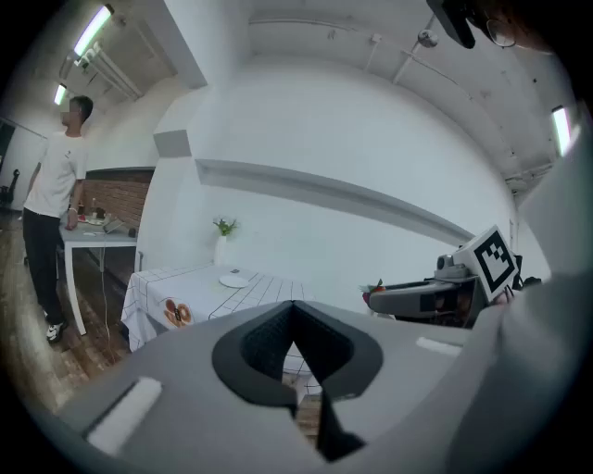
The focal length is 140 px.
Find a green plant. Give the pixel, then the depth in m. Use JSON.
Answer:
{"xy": [224, 227], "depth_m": 0.851}

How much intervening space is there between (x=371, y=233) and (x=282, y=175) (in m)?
0.81

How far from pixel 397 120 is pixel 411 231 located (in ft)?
3.36

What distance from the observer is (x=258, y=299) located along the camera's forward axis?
56.9 cm

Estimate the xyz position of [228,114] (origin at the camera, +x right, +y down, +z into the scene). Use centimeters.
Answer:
(-54.4, -99.1, 85.6)

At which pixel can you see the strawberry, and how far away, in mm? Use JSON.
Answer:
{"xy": [376, 289], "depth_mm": 158}

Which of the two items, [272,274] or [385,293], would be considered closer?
[385,293]

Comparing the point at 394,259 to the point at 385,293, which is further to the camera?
the point at 394,259

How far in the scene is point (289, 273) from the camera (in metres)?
0.98

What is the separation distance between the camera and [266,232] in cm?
98.9

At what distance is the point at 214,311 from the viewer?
1.271 feet

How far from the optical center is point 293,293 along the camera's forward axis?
749 mm

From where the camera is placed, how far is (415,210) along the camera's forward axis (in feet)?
3.12

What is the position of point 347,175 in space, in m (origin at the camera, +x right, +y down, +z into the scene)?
(0.347, -0.402, 0.852)

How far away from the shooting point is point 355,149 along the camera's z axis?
858mm

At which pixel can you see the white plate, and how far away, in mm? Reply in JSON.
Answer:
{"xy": [233, 280], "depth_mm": 689}

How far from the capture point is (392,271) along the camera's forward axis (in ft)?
3.29

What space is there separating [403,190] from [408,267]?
2.142 ft

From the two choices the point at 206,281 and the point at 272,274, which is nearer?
the point at 206,281

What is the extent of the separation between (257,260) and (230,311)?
57.2 centimetres
